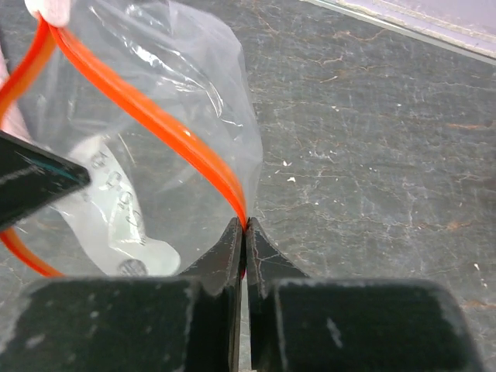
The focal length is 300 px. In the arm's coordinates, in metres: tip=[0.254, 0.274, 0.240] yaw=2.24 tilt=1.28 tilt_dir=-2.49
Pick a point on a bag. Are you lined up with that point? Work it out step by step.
Bag: pixel (178, 69)
Going straight down, the gripper lands at: (231, 274)
Offset right in the image ~ -0.081 m
Offset up in the image ~ 0.277 m
Image right, in the arm's axes = (cos(yaw), sin(yaw)) = (cos(2.24), sin(2.24)) = (-0.620, 0.784)
Image up, in the arm's axes = (-sin(yaw), cos(yaw)) = (-0.784, -0.620)
Move = offset right * image right + offset up * image up = -0.081 * (-0.620, 0.784) + 0.277 * (-0.784, -0.620) = (-0.167, -0.235) m
Goal = tip + move = (0.254, 0.274) + (-0.167, -0.235) = (0.087, 0.039) m
Length of the move = sqrt((-0.167)**2 + (-0.235)**2) = 0.288 m
Lined up (within 0.02 m)? 0.288 >= 0.02, so no
